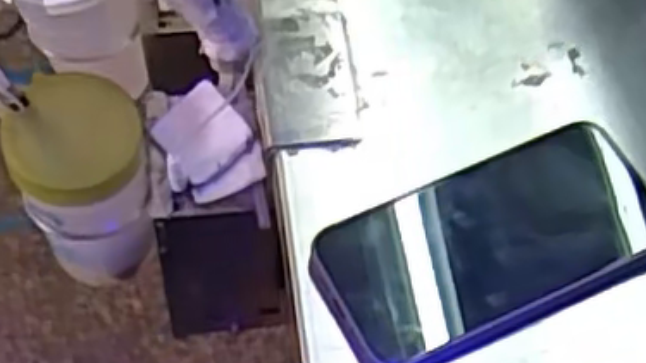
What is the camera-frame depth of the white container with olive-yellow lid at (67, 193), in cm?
59.3
